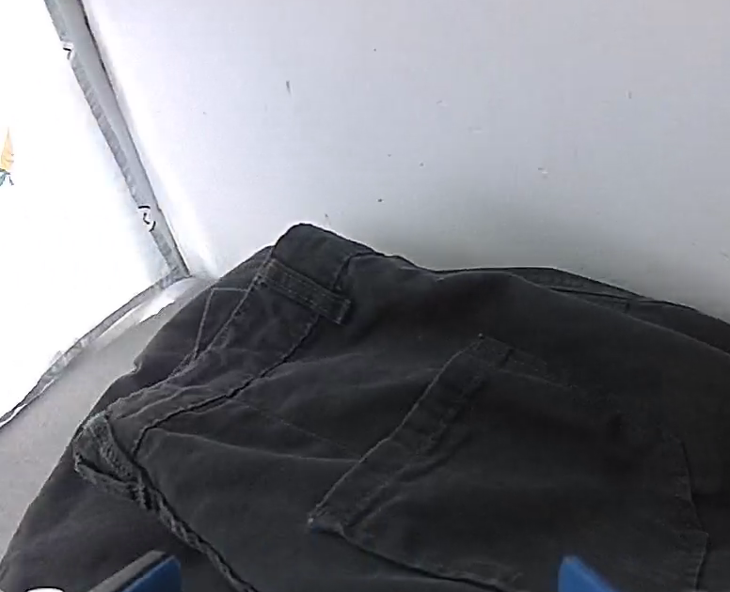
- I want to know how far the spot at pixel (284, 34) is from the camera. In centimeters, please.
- 39.7 centimeters, roughly.
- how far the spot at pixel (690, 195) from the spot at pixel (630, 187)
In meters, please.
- It comes to 0.030 meters.
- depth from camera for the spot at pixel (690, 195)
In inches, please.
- I'd estimate 11.0 inches.
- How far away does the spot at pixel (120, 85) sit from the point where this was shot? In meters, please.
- It's roughly 0.566 meters from the lens.
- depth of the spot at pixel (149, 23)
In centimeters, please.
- I'd say 48.5 centimeters.
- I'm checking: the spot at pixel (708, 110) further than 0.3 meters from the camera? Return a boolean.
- false
